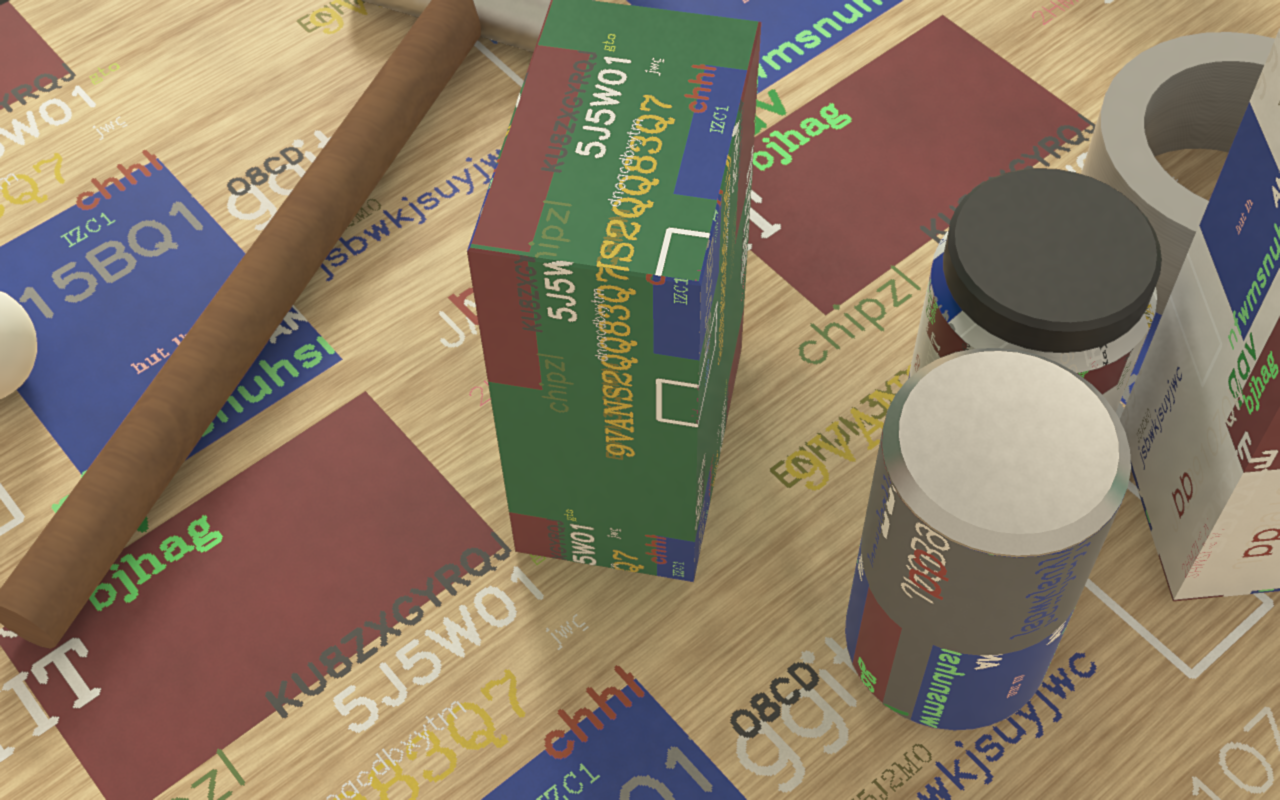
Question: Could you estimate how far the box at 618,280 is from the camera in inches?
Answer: Maybe 16.6 in.

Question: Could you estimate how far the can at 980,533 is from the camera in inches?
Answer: Maybe 16.6 in.

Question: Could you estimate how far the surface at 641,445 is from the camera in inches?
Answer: Maybe 19.1 in.

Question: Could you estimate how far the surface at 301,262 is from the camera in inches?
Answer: Maybe 23.9 in.

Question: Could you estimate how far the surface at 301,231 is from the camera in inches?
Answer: Maybe 24.0 in.

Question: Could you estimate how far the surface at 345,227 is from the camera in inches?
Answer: Maybe 24.7 in.

